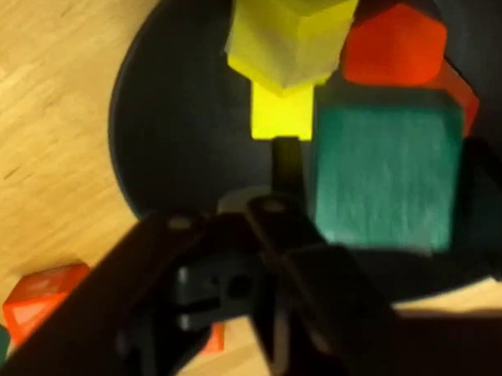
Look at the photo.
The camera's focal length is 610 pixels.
Approaching the orange-red block at (41, 290) to sweep it apart from the green block at (388, 139): come at it from the left or right, in camera terms? Answer: right
In a top-to-bottom list of what's in the photo, would the green block at (388, 139) be placed after the orange-red block at (41, 290)? Answer: no
Packing a shelf left to right in the order shown in the photo, does the orange-red block at (41, 290) go in after or before the green block at (388, 139)? Answer: before
In a NumPy image array indexed as img[row, col] with row 0 at the top, is the row index of the green block at (388, 139) larger than that of the orange-red block at (41, 290)? Answer: no
